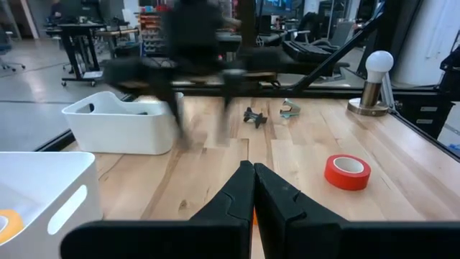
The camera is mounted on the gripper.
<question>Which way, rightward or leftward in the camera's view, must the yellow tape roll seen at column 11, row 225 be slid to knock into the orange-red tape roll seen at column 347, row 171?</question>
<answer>rightward</answer>
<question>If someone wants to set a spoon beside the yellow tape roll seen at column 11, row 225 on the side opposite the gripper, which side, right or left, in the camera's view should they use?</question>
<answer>left</answer>
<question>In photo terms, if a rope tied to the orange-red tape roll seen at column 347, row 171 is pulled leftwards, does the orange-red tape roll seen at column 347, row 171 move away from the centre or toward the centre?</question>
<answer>toward the centre</answer>
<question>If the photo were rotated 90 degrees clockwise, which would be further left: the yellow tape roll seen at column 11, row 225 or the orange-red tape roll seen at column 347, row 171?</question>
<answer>the yellow tape roll</answer>
